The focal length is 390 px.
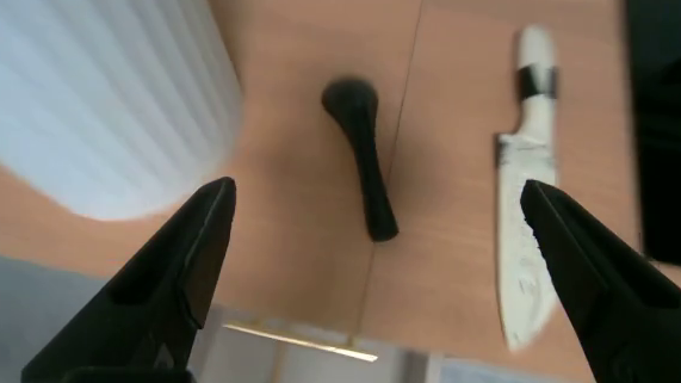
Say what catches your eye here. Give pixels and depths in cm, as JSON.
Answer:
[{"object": "black spoon", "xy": [363, 155], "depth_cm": 27.5}, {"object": "cream-coloured knife", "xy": [513, 229], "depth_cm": 25.1}]

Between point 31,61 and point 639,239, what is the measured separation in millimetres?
362

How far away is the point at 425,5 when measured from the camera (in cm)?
35.7

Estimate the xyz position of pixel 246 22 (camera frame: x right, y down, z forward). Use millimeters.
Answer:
(-79, -142, 331)

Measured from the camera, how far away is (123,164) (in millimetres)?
228

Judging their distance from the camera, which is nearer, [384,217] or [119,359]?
[119,359]

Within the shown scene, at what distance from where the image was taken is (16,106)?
0.553ft

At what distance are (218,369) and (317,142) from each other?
0.479 metres

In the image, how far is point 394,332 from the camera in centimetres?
23.5

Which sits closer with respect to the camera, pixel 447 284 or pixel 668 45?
pixel 447 284

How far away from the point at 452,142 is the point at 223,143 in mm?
167

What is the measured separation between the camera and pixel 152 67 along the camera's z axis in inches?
7.93

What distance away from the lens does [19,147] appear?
19.0 centimetres

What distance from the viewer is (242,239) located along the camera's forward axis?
256 mm

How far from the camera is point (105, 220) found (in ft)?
0.845

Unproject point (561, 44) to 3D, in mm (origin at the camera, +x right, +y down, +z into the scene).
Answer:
(196, -130, 340)

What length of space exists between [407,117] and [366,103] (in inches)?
1.37
